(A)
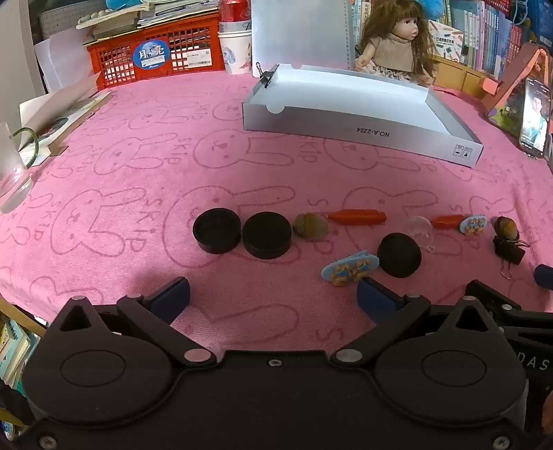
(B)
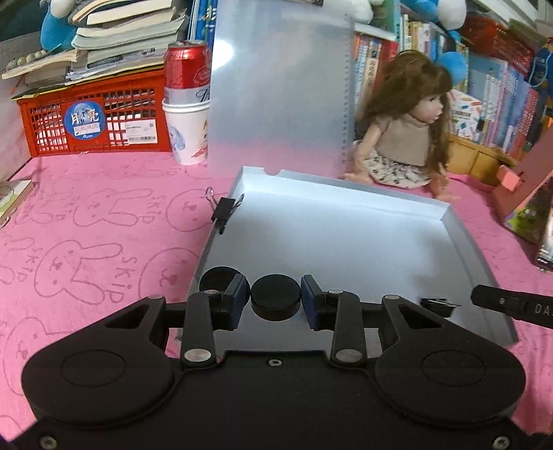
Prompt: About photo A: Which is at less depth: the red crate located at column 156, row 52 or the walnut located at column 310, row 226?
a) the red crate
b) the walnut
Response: b

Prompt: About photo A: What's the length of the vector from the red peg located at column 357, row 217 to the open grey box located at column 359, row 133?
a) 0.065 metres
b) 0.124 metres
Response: b

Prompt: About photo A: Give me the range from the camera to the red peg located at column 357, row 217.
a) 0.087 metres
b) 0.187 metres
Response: b

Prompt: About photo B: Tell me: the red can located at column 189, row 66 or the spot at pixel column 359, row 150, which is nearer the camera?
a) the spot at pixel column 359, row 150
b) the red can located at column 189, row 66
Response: b

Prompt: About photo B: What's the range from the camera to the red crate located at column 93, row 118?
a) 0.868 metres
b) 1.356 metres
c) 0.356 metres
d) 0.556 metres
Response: c

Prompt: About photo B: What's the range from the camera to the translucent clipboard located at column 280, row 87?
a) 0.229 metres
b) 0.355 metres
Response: b

